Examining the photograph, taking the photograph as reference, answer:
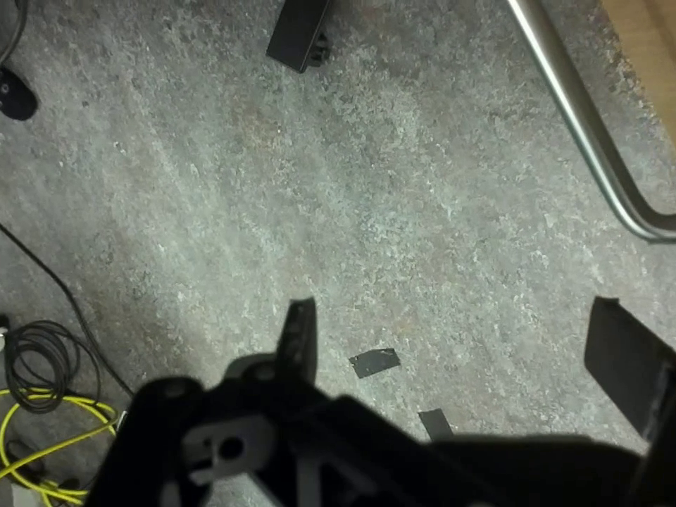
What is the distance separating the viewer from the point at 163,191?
1091mm

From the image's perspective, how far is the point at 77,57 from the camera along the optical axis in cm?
106.5

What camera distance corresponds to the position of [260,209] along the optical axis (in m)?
1.030

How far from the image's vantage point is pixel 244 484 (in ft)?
4.126

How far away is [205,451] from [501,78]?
82.9 centimetres

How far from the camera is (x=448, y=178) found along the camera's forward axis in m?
0.892

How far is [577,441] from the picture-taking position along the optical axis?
9.6 cm

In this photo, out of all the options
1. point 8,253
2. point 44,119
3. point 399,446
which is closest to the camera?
point 399,446

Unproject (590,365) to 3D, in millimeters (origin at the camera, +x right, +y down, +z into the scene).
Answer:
(77, 34, 156)

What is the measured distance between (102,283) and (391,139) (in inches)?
29.83

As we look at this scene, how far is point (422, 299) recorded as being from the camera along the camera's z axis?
0.977m

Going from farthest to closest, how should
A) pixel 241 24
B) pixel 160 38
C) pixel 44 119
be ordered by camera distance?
pixel 44 119
pixel 160 38
pixel 241 24

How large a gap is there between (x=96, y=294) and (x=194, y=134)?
0.478 meters

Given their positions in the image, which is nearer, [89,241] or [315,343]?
[315,343]

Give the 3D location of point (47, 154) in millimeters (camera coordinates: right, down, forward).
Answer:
(-637, -217, 1155)

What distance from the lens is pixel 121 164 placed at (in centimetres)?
110.5

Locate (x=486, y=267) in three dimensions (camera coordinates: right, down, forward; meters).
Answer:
(0.267, 0.026, 0.917)

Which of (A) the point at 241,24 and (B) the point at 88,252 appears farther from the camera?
(B) the point at 88,252

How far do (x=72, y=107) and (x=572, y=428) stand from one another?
1192 millimetres

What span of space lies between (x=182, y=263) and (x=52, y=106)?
1.406 feet

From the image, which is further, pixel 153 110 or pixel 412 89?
pixel 153 110

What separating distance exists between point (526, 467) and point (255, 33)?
96.4cm

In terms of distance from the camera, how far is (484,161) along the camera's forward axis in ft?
2.834
